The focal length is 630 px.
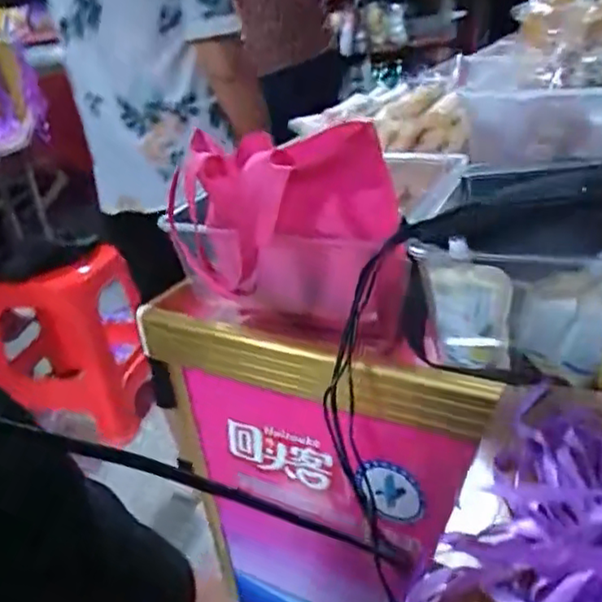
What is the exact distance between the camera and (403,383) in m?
0.62

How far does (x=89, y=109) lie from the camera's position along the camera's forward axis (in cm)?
119.3

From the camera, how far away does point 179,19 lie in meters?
1.04

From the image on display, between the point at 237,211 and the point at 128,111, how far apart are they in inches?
24.06

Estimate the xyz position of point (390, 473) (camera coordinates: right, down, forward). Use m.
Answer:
(0.100, 0.192, 0.706)

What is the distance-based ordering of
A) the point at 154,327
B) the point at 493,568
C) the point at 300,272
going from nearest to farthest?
the point at 493,568, the point at 300,272, the point at 154,327

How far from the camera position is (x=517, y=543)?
1.241ft

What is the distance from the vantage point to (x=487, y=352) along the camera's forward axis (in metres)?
0.61

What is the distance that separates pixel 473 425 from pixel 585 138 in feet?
1.26

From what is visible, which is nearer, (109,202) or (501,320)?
(501,320)

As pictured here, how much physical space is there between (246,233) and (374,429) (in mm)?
246

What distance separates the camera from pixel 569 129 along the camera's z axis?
2.328ft

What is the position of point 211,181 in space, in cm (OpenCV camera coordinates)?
(-9.0, -12.1, 63.7)

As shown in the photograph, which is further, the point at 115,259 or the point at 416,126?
the point at 115,259

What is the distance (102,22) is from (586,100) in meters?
0.81

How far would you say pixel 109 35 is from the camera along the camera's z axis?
109.7 cm

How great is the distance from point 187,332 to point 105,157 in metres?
0.57

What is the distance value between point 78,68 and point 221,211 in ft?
2.34

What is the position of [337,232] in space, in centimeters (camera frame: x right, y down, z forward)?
(3.6, -6.9, 63.0)

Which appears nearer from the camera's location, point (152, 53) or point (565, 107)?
point (565, 107)

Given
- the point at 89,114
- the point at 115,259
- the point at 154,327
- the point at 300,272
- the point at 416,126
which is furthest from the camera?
the point at 115,259

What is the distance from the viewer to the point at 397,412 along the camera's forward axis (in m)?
0.64

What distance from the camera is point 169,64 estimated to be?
1070 millimetres
